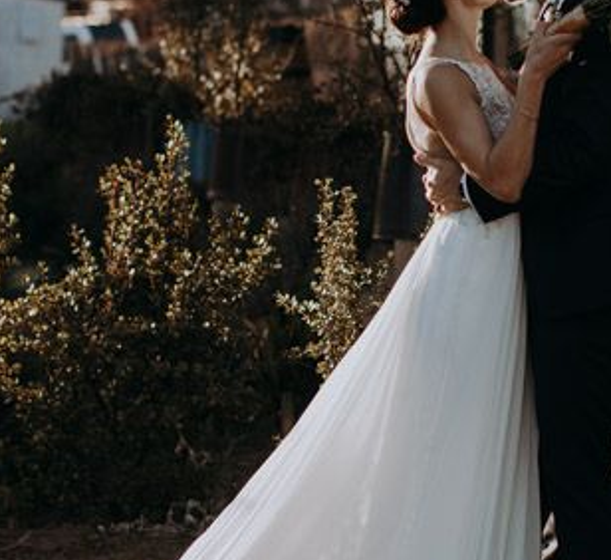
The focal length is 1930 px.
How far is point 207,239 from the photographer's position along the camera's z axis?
9927 mm

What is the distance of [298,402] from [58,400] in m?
1.63

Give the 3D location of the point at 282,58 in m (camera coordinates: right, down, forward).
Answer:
(-0.17, -1.66, 14.46)

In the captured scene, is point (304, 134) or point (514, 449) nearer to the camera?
point (514, 449)

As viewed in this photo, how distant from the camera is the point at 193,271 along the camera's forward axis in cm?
763

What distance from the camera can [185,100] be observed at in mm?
14670

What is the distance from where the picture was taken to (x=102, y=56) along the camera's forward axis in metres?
23.0

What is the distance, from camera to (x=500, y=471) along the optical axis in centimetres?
530

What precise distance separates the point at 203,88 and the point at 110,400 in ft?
21.0

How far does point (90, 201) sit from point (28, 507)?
5812mm

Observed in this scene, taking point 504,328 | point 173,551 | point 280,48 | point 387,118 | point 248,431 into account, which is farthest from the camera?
point 280,48

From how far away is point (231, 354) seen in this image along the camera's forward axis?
25.5ft

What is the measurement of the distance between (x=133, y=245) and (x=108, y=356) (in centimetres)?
47

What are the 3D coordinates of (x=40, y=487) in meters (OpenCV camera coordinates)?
(-1.06, 0.83, 7.75)

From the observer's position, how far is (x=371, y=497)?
17.4 ft

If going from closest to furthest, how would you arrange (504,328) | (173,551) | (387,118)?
(504,328)
(173,551)
(387,118)

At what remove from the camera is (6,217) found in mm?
7438

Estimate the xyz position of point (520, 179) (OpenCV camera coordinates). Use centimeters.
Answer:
(55, -26, 500)

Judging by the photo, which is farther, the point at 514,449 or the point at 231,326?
the point at 231,326

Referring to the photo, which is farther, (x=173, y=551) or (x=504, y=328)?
(x=173, y=551)

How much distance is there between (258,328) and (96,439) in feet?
4.47

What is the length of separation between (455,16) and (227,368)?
2747 mm

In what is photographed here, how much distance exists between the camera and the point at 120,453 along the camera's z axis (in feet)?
25.4
